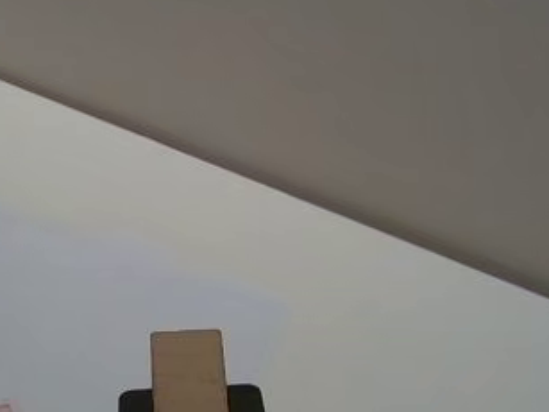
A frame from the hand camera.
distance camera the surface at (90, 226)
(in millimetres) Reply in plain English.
Looking through the camera, the surface at (90, 226) is about 366 millimetres away.
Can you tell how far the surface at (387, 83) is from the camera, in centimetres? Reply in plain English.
Relative to the camera, the surface at (387, 83) sits at a depth of 34.2 centimetres.
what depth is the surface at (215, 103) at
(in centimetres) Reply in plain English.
Looking through the camera, the surface at (215, 103) is about 39.4 centimetres away.
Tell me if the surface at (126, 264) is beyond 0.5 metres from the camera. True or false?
False
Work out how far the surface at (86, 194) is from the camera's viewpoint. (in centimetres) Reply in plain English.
The surface at (86, 194) sits 38.4 centimetres from the camera.
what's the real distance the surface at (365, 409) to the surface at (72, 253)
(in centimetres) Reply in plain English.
The vector from the surface at (365, 409) to the surface at (72, 253) has a length of 16.1 centimetres.
